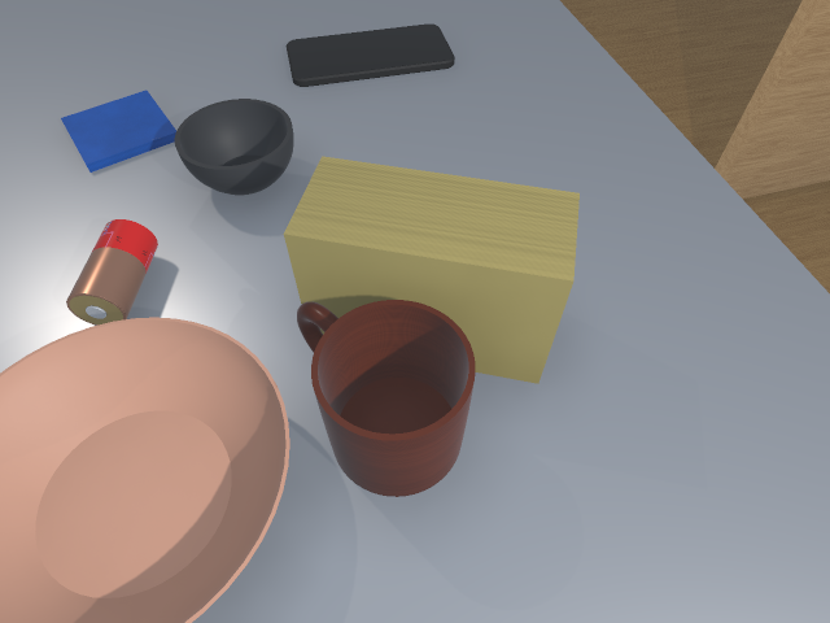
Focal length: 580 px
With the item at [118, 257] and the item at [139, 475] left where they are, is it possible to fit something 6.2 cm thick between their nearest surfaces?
no
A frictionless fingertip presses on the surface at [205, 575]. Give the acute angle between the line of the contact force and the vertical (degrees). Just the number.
43
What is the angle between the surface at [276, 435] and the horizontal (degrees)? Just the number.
57
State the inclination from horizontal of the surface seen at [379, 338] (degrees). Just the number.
89
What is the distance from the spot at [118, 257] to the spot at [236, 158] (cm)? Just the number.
13.5
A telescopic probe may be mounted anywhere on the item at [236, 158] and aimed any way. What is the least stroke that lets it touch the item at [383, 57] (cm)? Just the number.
8.7
